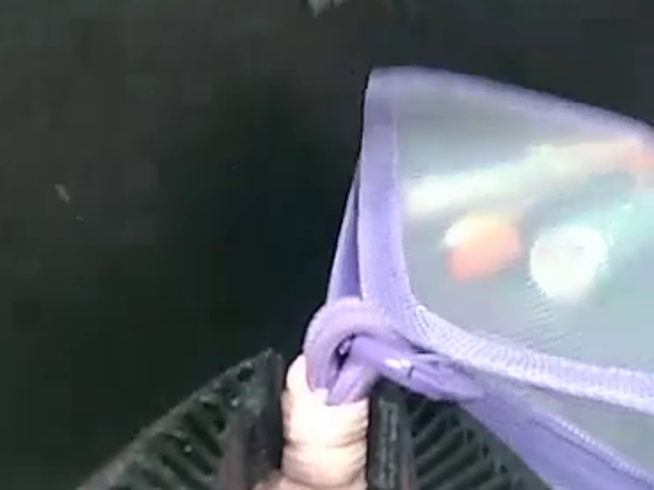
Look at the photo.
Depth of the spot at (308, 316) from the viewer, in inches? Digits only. 12.2
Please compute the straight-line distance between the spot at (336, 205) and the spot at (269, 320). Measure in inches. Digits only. 2.1
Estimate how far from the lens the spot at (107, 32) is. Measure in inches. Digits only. 13.0
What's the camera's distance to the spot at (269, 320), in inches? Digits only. 12.2
